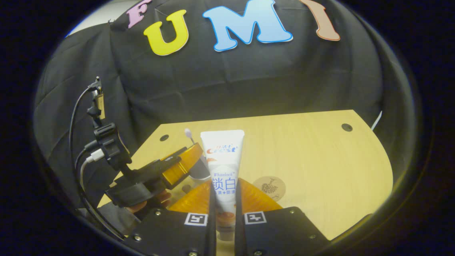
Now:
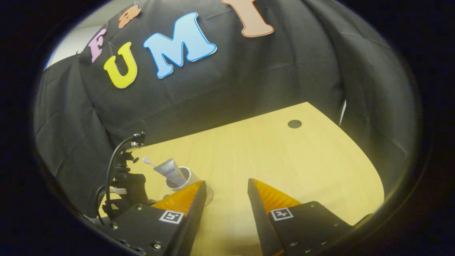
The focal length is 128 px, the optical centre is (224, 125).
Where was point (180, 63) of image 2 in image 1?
[248, 41]
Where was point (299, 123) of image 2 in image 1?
[350, 127]
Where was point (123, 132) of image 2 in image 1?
[149, 103]
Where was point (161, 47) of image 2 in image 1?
[226, 20]
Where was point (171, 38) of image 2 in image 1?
[241, 14]
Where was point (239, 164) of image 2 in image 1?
[307, 157]
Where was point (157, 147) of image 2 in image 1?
[194, 126]
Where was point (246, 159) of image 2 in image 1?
[312, 153]
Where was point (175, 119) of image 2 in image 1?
[223, 98]
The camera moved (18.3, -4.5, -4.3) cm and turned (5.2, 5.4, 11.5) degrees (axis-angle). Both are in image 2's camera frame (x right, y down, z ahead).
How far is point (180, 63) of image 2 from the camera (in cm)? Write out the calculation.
In image 1: (248, 41)
Lens distortion: too large to triangulate
Depth ≈ 51.1 cm
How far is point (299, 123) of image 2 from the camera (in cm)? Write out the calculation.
In image 1: (350, 127)
Lens distortion: too large to triangulate
Depth ≈ 41.6 cm
